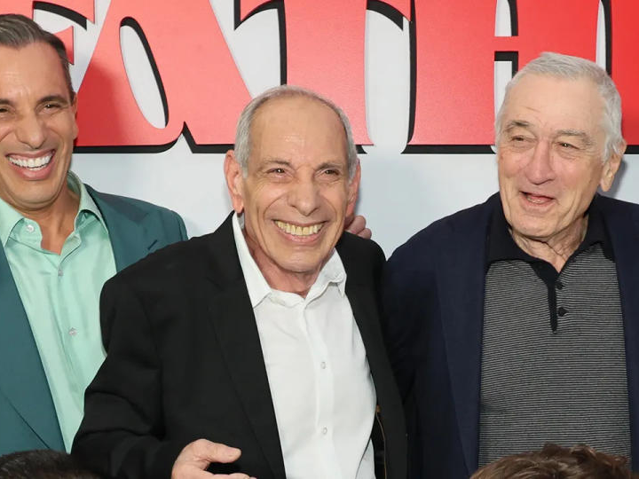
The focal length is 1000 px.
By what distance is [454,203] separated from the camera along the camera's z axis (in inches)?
134

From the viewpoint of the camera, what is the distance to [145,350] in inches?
88.1

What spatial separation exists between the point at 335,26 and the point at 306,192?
118cm

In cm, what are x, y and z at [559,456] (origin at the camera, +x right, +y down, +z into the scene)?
(36, 33, 151)

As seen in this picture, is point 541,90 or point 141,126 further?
point 141,126

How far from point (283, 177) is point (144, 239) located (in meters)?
0.65

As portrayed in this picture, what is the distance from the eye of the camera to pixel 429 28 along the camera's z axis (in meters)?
3.31

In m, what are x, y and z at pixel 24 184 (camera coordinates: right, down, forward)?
(-0.78, -0.14, 2.63)

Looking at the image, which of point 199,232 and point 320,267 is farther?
point 199,232

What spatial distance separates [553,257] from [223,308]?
36.4 inches

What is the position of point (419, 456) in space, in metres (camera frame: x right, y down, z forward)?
(0.27, 0.58, 2.65)

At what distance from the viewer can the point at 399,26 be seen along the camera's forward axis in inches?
130

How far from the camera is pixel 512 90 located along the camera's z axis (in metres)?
2.62

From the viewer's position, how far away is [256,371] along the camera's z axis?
2.25 metres

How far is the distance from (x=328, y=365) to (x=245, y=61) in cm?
131

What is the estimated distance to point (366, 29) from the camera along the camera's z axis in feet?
10.9

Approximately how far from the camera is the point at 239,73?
3.28m

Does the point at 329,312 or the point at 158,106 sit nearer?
the point at 329,312

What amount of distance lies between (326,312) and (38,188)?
2.77ft

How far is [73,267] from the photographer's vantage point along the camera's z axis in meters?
2.71

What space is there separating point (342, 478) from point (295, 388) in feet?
0.78
